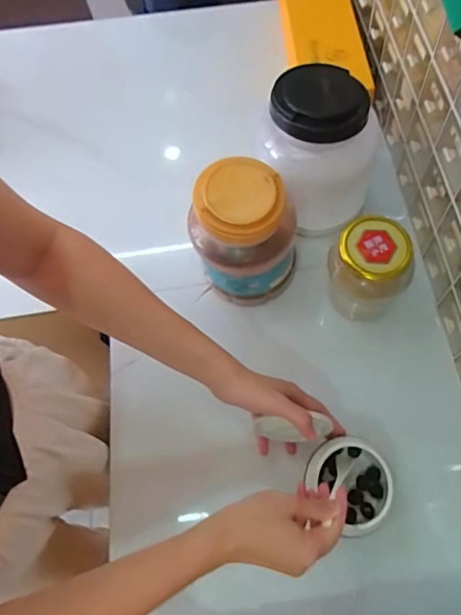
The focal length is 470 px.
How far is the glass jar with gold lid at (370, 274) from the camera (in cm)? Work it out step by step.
Endpoints: (369, 215), (369, 320)
Physical size ≈ 13.7 cm
Size in pixels = 320 − 215 = 105 px
Distance = focal length × physical size ÷ size in pixels = 470 × 13.7 ÷ 105 = 61.3 cm
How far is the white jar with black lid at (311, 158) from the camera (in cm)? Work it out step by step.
Endpoints: (319, 63), (319, 234)
Physical size ≈ 23.5 cm
Size in pixels = 234 − 63 = 171 px
Distance = focal length × physical size ÷ size in pixels = 470 × 23.5 ÷ 171 = 64.6 cm
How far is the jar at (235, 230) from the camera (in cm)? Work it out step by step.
Endpoints: (241, 156), (241, 305)
Physical size ≈ 19.3 cm
Size in pixels = 305 − 156 = 149 px
Distance = focal length × physical size ÷ size in pixels = 470 × 19.3 ÷ 149 = 60.9 cm
